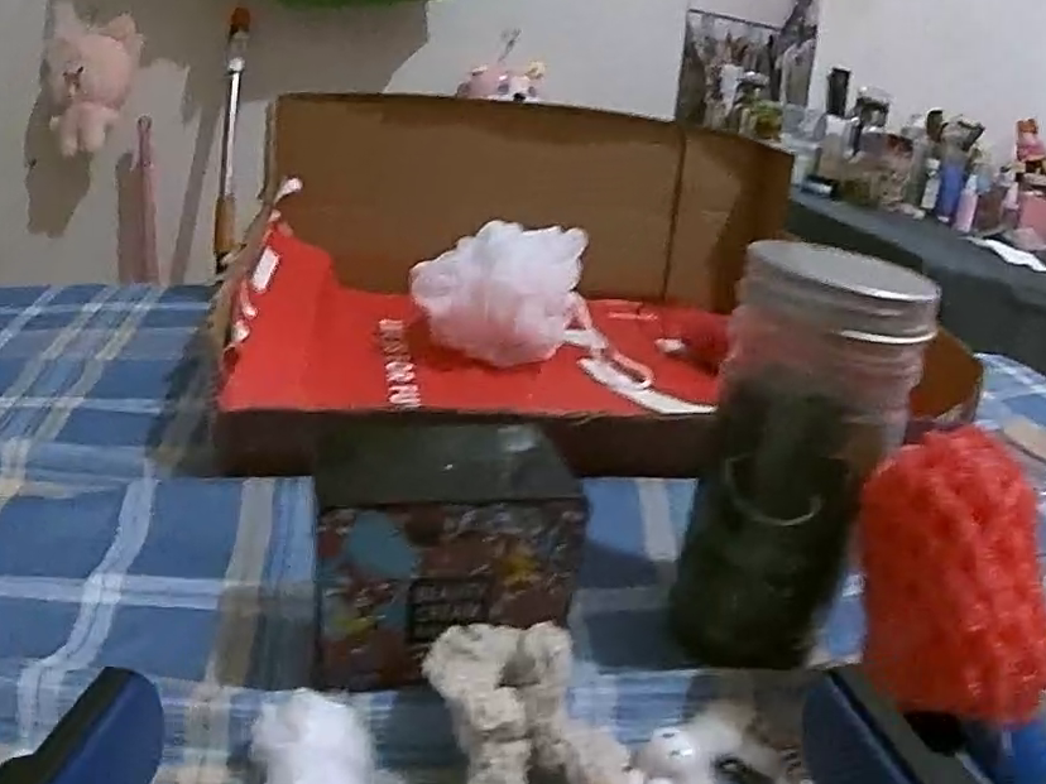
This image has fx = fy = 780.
**Width across the small white soft wad at (502, 302), please. In centimetres, please. Answer in a sentence.**
The physical width of the small white soft wad at (502, 302) comes out to 9.0 centimetres.

**Given the small white soft wad at (502, 302) and the cardboard box at (438, 524), return the one closer to the camera. Answer in a sentence.**
In the depth comparison of the small white soft wad at (502, 302) and the cardboard box at (438, 524), the closer one is the cardboard box.

